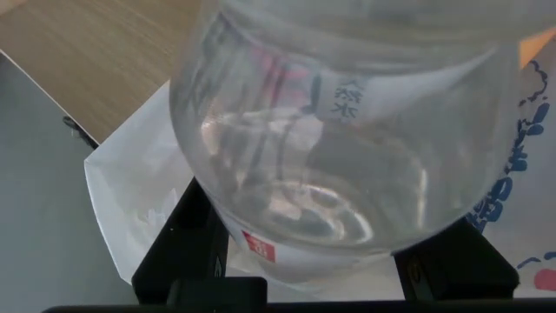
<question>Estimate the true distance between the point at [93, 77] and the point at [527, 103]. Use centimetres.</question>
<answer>37.5</answer>
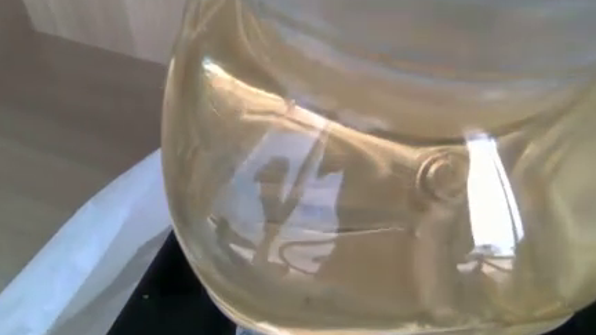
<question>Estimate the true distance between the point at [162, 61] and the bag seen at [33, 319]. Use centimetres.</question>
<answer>45.1</answer>
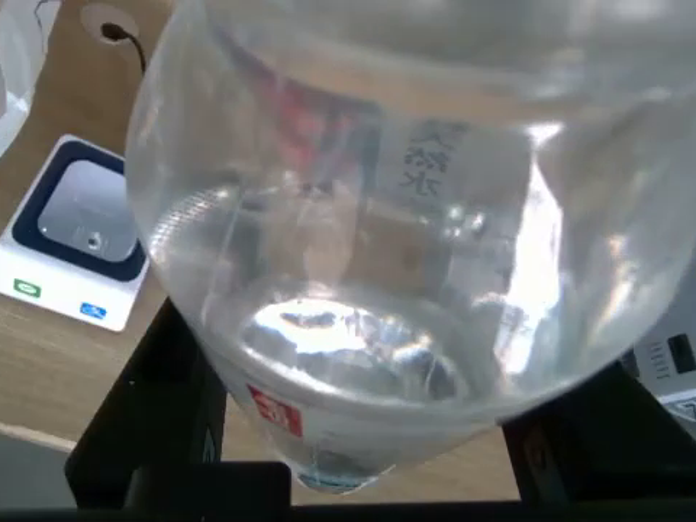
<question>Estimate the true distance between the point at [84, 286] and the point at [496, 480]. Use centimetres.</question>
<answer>42.2</answer>
